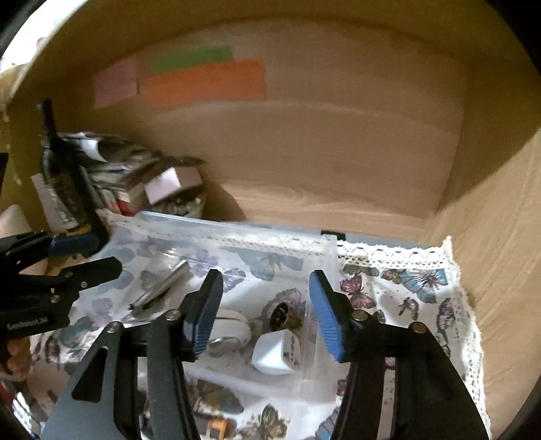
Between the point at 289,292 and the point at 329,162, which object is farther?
the point at 329,162

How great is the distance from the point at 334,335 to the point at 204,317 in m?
0.05

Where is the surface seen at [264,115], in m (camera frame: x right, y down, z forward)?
(-0.001, -0.158, 0.274)

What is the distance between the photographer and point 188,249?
29.8 cm

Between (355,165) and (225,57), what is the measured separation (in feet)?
0.83

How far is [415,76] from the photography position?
0.18 metres

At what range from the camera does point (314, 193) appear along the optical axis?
1.087ft

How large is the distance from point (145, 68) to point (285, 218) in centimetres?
37.9

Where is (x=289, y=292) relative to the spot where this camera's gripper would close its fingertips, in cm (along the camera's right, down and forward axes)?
(2.9, 4.6, 11.5)

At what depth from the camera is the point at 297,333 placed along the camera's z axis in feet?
0.65

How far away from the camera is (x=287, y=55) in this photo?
21.2 centimetres

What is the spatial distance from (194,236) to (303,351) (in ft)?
0.74

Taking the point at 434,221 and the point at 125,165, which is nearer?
the point at 125,165

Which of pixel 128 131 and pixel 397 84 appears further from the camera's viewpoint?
pixel 128 131

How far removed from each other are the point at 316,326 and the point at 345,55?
33.9 cm

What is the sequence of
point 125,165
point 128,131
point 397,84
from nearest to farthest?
point 397,84 < point 125,165 < point 128,131

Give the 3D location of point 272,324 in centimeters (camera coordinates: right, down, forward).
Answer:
(0.7, 10.0, 19.1)

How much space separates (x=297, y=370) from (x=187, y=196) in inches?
11.55

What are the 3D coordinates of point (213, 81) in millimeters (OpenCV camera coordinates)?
(-77, -213, 252)

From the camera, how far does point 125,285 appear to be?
23.6cm

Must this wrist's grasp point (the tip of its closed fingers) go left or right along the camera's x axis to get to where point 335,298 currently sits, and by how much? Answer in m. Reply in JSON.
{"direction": "right", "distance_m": 0.030}

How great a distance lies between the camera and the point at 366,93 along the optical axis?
0.22 metres

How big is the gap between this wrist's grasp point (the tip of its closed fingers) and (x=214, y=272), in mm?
36

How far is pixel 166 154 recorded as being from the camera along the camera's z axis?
342mm

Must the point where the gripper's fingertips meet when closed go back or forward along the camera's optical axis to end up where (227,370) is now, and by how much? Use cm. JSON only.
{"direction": "forward", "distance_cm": 3.5}

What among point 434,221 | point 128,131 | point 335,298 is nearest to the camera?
point 335,298

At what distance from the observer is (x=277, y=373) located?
15.2 cm
